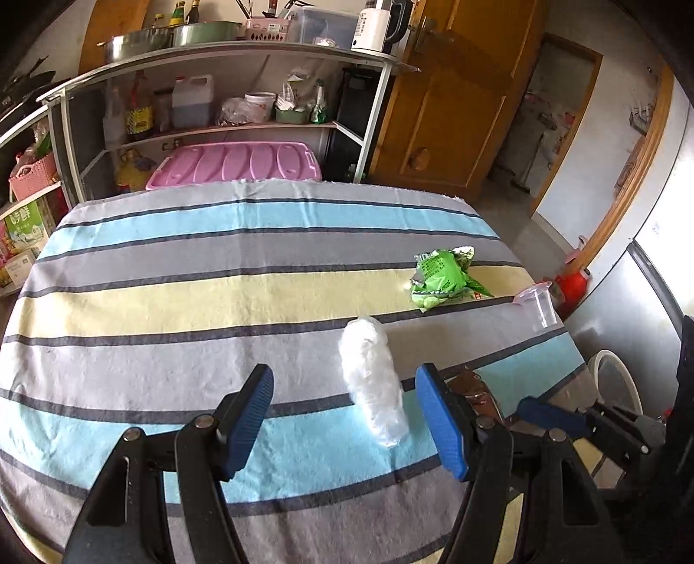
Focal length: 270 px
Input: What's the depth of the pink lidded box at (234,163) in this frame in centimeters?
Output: 70.0 cm.
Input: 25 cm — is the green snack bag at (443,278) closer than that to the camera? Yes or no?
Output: Yes.
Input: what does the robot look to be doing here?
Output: It seems to be picking up or clearing small items off a table.
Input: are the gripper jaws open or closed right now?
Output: Open
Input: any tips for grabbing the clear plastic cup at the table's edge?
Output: Grip lightly, it could crush or fall
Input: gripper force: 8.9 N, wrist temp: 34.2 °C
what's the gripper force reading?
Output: 8.9 N
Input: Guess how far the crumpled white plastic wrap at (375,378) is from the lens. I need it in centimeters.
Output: 12.9 cm.
